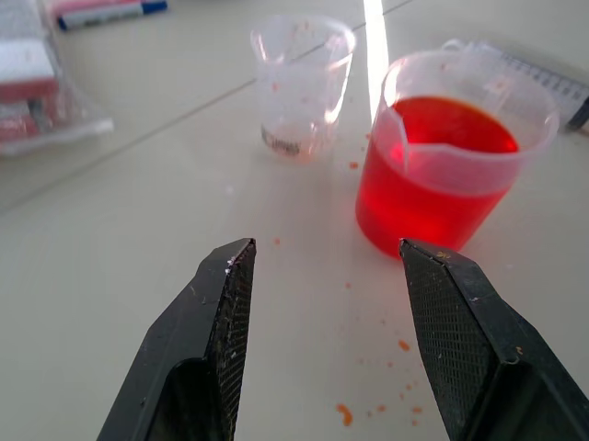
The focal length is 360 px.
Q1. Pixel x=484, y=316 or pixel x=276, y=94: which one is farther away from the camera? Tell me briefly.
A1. Seen from the camera, of pixel x=484, y=316 and pixel x=276, y=94 the further one is pixel x=276, y=94.

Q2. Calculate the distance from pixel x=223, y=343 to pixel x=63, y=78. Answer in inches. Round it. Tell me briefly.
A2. The segment joining pixel x=223, y=343 and pixel x=63, y=78 has a length of 13 inches.

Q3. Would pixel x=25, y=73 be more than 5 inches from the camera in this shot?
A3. yes

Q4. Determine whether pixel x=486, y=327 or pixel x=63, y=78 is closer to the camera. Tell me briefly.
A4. Weighing pixel x=486, y=327 against pixel x=63, y=78 for camera distance, the nearer is pixel x=486, y=327.

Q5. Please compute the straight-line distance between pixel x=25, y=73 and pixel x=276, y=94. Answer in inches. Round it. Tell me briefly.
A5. Between pixel x=25, y=73 and pixel x=276, y=94, the distance is 8 inches.

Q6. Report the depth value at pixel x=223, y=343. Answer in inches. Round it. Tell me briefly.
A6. The distance between the lens and pixel x=223, y=343 is 3 inches.

